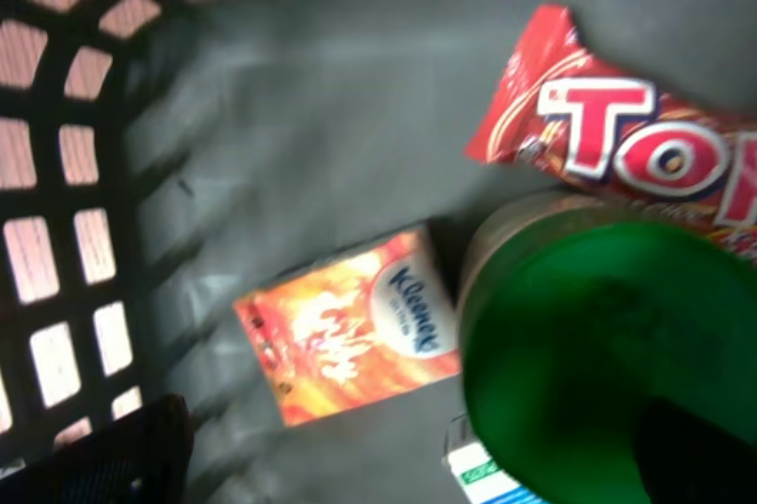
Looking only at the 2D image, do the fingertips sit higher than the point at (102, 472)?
yes
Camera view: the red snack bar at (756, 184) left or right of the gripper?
right
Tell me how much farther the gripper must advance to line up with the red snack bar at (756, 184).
2.6 in
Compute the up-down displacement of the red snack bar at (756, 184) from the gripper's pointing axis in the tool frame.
1.2 in up
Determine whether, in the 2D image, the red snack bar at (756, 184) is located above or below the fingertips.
above
